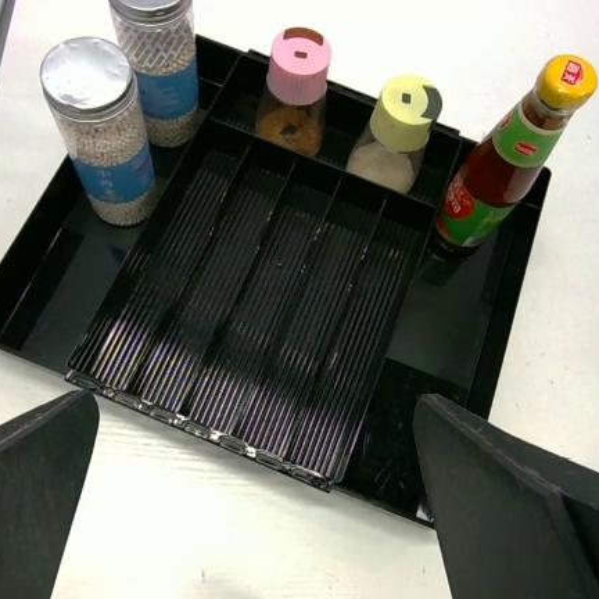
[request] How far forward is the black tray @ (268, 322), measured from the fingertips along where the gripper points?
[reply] 21.0 centimeters along the approach axis.
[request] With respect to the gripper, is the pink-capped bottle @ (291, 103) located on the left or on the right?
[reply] Right, I think.
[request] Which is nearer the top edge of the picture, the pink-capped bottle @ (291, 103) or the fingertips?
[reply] The pink-capped bottle @ (291, 103) is nearer the top of the picture than the fingertips.
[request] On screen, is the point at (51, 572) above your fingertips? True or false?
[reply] False.
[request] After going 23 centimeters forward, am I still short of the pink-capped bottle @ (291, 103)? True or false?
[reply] True
